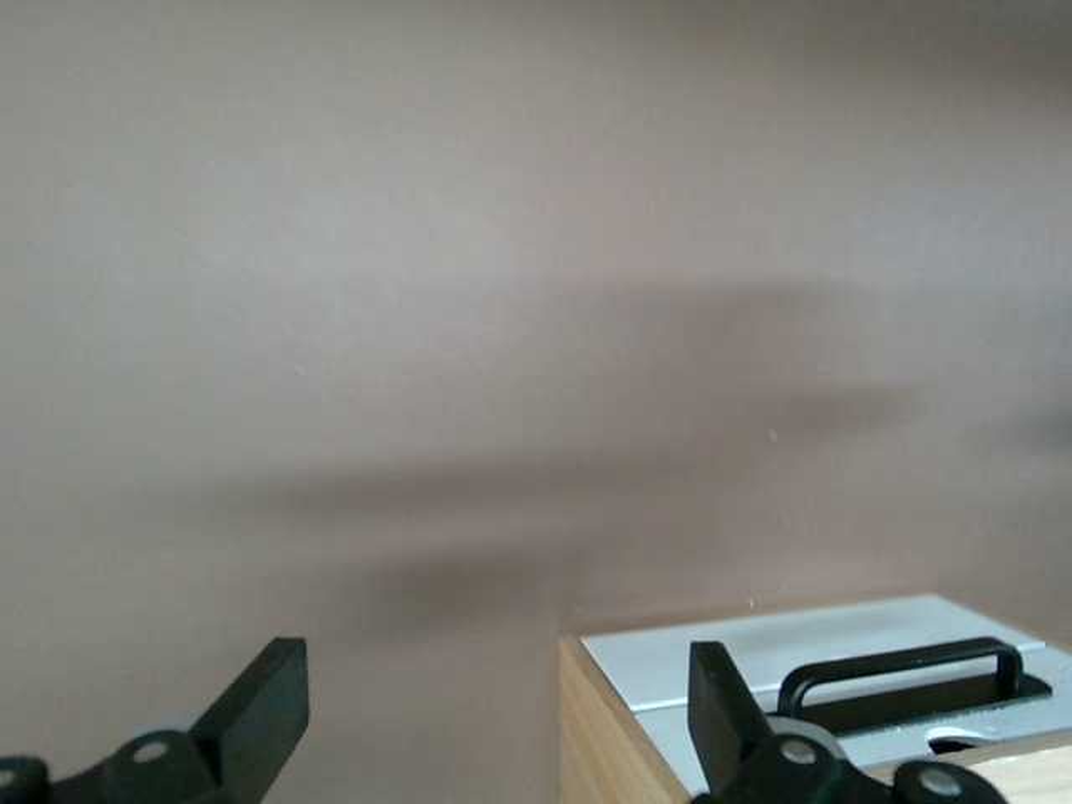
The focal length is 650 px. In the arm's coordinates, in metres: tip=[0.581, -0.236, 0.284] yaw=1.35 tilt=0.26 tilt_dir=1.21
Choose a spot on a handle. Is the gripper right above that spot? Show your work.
Handle: pixel (806, 677)
Where the gripper would land: (418, 452)
Gap right in the image: about 0.207 m
Gap up in the image: about -0.124 m
Image right, in the arm's axes = (cos(yaw), sin(yaw)) = (cos(1.35), sin(1.35)) = (0.219, 0.976)
Image up, in the arm's axes = (-sin(yaw), cos(yaw)) = (-0.976, 0.219)
Move = gap right * image right + gap up * image up = 0.207 * (0.219, 0.976) + (-0.124) * (-0.976, 0.219) = (0.166, 0.175) m
Target = tip + move = (0.581, -0.236) + (0.166, 0.175) = (0.747, -0.061) m
Distance to move = sqrt(0.166^2 + 0.175^2) = 0.241 m
Lined up (within 0.02 m)? 0.241 >= 0.02, so no
